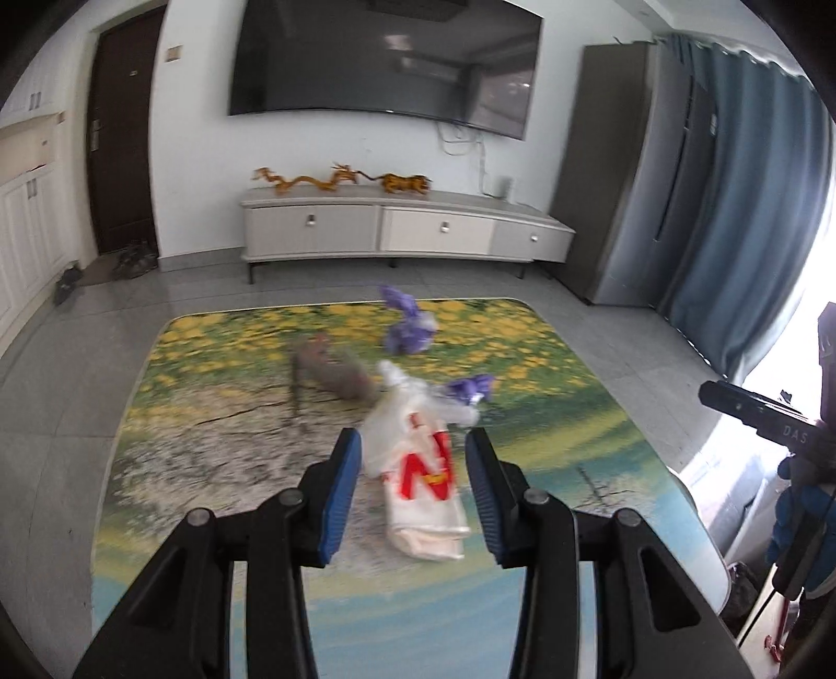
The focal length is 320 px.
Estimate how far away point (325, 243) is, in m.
1.356
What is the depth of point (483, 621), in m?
0.163
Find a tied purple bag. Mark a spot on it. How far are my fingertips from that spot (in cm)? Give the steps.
Where the fingertips would meet: pixel (413, 435), depth ≈ 13.1 cm
Tied purple bag: pixel (410, 336), depth ≈ 36.3 cm
Ahead = object depth - fingertip depth = 36.3 - 13.1 = 23.2 cm
Right of the fingertips ≈ -0.3 cm
Down from the fingertips ≈ -5.3 cm
Straight-line distance = √(ahead² + right² + down²) = √(23.2² + (-0.3)² + (-5.3)²) = 23.8 cm
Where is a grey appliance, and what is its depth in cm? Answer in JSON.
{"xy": [640, 147], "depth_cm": 108.9}
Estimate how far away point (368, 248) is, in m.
1.446
